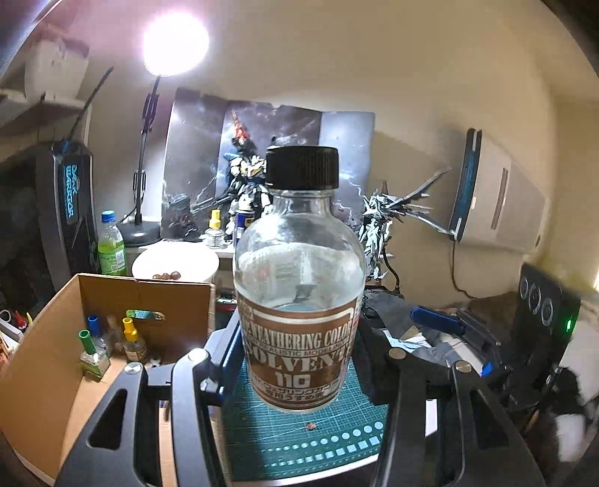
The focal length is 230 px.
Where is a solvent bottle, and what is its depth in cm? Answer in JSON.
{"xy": [299, 277], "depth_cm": 6.6}
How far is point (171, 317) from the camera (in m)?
0.338
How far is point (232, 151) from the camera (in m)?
0.542
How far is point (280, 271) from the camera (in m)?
0.066
